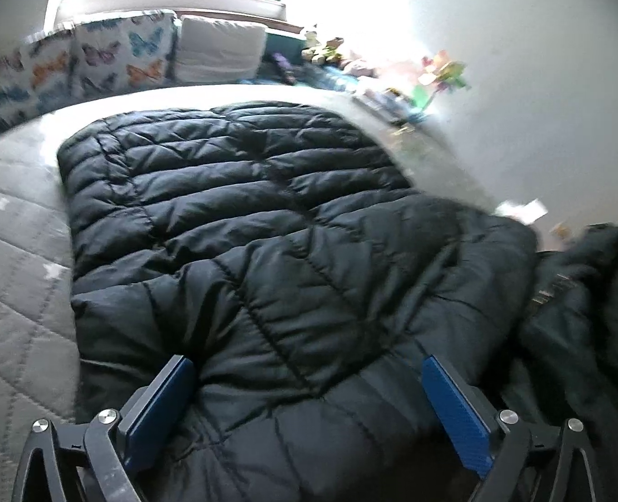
Question: Is it more than 20 in from the camera to the black quilted puffer jacket at (261, 233)? Yes or no?
Answer: no

Question: Does the gap between the lens and the white pillow at (220, 47) exceed 40 in? Yes or no?
Answer: yes

Question: Judging from the image, how far is the white pillow at (220, 47) from the black quilted puffer jacket at (261, 233)?
Answer: 66.8 in

Question: The point at (99, 273) or the point at (472, 127): which one is farther away from the camera?
Answer: the point at (472, 127)

